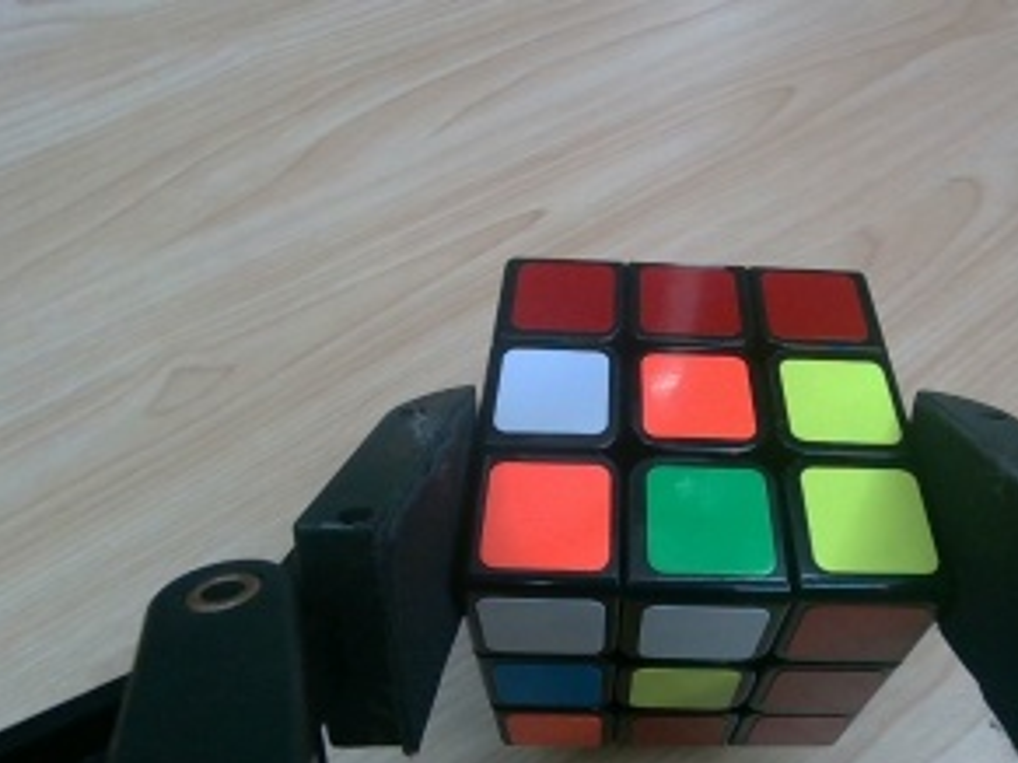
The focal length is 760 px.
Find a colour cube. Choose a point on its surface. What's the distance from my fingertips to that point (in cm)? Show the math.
Where the fingertips would meet: pixel (687, 471), depth ≈ 11.4 cm
Colour cube: pixel (701, 579), depth ≈ 8.5 cm
Forward = object depth − fingertip depth = 8.5 − 11.4 = -2.9 cm
Right of the fingertips ≈ -0.1 cm
Down from the fingertips ≈ 1.0 cm
Distance = √(forward² + right² + down²) = √((-2.9)² + (-0.1)² + 1.0²) = 3.1 cm
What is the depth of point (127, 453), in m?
0.174
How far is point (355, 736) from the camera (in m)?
0.077
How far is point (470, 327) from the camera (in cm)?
19.6
